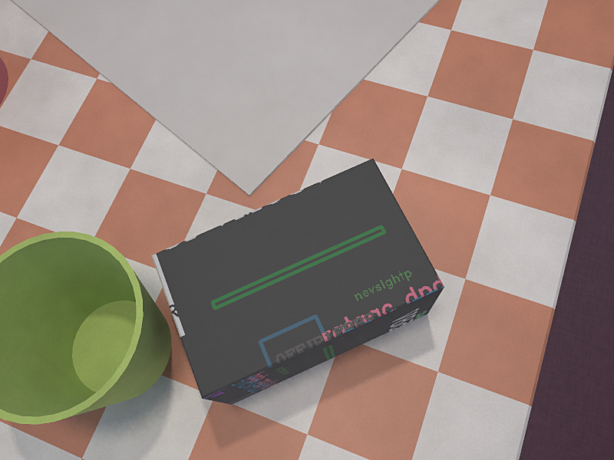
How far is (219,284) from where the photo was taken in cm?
25.8

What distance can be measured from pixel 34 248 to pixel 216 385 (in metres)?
0.107

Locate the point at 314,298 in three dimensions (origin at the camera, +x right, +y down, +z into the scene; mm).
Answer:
(3, 31, 252)

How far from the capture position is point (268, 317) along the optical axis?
25.1 centimetres

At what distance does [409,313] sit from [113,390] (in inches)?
5.65

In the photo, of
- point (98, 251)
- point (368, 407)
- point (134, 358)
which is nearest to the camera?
point (134, 358)

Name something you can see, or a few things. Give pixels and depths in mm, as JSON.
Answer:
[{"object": "box", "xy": [295, 284], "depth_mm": 255}]

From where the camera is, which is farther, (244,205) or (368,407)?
(244,205)

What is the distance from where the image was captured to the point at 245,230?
266mm

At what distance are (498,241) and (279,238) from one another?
0.446 feet

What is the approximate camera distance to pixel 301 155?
349 millimetres

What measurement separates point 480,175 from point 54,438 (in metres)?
0.287

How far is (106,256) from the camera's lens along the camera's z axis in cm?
26.3

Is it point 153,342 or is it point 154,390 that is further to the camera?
point 154,390

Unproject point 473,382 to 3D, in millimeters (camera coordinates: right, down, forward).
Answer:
(89, 81, 294)

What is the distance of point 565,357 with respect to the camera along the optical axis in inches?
34.44

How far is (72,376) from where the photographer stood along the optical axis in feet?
0.998

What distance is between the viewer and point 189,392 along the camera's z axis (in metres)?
0.305
